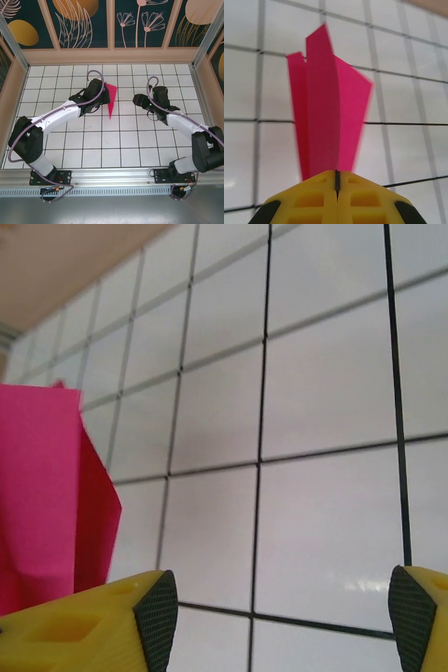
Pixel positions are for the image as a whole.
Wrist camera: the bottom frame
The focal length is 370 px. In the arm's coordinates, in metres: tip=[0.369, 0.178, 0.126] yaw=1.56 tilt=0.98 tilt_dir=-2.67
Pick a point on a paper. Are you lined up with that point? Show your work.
Paper: at (33, 486)
Spot straight below the gripper: (418, 587)
Gap right in the image ≈ -0.137 m
Gap up in the image ≈ 0.049 m
Image right, in the arm's axes = (cos(yaw), sin(yaw)) = (cos(1.56), sin(1.56)) = (0.011, 1.000)
Image up, in the arm's axes = (-sin(yaw), cos(yaw)) = (-1.000, 0.011)
Move = gap right · image right + gap up · image up = -0.137 · (0.011, 1.000) + 0.049 · (-1.000, 0.011) = (-0.051, -0.136) m
Target = tip + move = (0.369, 0.178) + (-0.051, -0.136) = (0.318, 0.042) m
Distance to move = √((-0.051)² + (-0.136)²) = 0.145 m
Lined up (within 0.02 m)? 0.145 ≥ 0.02, so no
